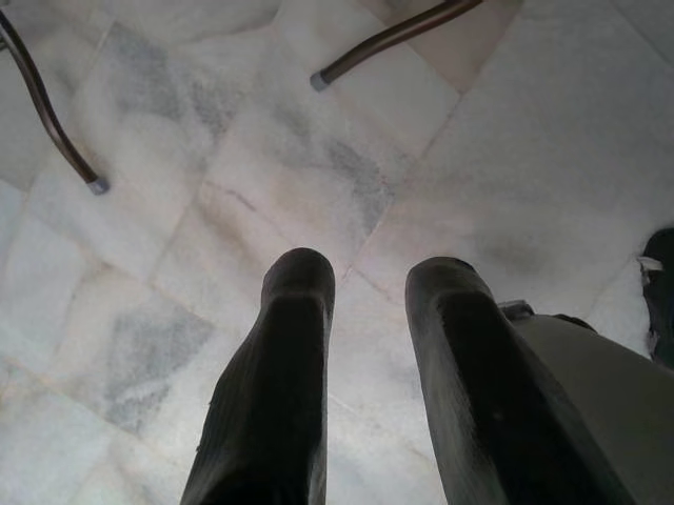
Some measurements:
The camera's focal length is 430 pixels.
[request] What's the depth of the spot at (162, 68) in this frame (inches)? No need to be exact. Number only.
[reply] 27
[request] I'd like the distance from the camera to the spot at (305, 115). (Unit: inches) No need to be exact. Number only.
[reply] 25
[request] At what distance from the camera does the spot at (220, 49) appear (inches)? No need to be exact. Number only.
[reply] 26
[request] I need the actual distance from the spot at (162, 68) to the spot at (220, 49), not the on-screen one. (Unit: inches) No need to be exact. Number only.
[reply] 4
[request] Give the depth of the spot at (451, 123) relative to the camera. (Unit: inches) No need to be exact. Number only.
[reply] 24
[request] How far does the spot at (272, 80) lie from the point of view of this shot (inches)? No need to be exact. Number only.
[reply] 25
